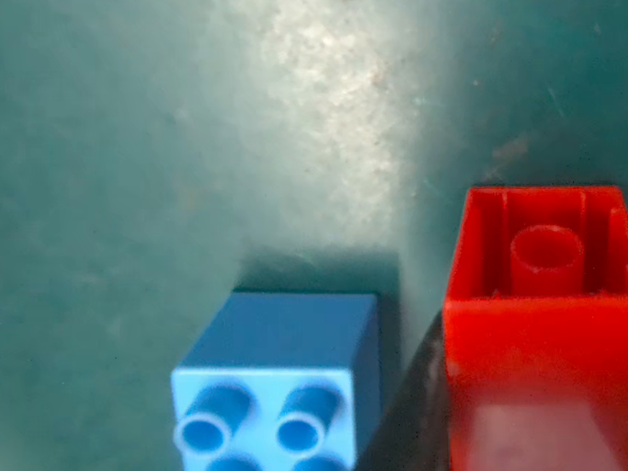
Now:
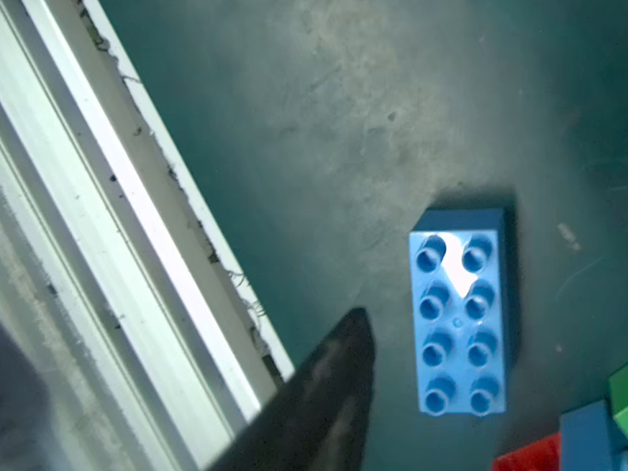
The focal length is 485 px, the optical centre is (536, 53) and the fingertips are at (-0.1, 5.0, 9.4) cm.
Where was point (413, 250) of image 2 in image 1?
[180, 410]
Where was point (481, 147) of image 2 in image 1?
[342, 189]
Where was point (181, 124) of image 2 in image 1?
out of view
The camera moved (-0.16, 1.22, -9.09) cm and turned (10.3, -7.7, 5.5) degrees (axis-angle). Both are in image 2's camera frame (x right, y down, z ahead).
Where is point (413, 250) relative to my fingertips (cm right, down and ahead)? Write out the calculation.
Match in image 1: (180, 410)
Lens distortion: small
With the camera's turn undone = (180, 410) rotated by (-10.3, 7.7, -5.5) degrees = (264, 559)
Parallax in y = 559 − 250 = 309 px
Pixels from centre = 559 − 53 = 506 px
Depth = (focal length × move down − pixels from centre × move ahead) / parallax = (485 × 1.22 − 506 × (-9.09)) / 309 = (591.7 − (-4599.54)) / 309 = 5191.24 / 309 = 16.8 cm
Right of the camera ≈ -4.3 cm
Down from the camera ≈ 6.4 cm
From the fingertips = (right, down, depth) − fingertips = (-4.3, 6.4, 16.8) − (-0.1, 5.0, 9.4) = (-4.2, 1.4, 7.4) cm
Would closing now pinch that exact spot? no
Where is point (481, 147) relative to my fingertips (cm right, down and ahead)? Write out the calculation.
Match in image 1: (342, 189)
Lens distortion: small
With the camera's turn undone = (342, 189) rotated by (-10.3, 7.7, -5.5) degrees = (422, 297)
Parallax in y = 297 − 147 = 150 px
Pixels from centre = 297 − 53 = 244 px
Depth = (focal length × move down − pixels from centre × move ahead) / parallax = (485 × 1.22 − 244 × (-9.09)) / 150 = (591.7 − (-2217.96)) / 150 = 2809.66 / 150 = 18.7 cm
Right of the camera ≈ -2.1 cm
Down from the camera ≈ 3.4 cm
From the fingertips = (right, down, depth) − fingertips = (-2.1, 3.4, 18.7) − (-0.1, 5.0, 9.4) = (-2.0, -1.6, 9.3) cm
Would closing now pinch that exact spot? no
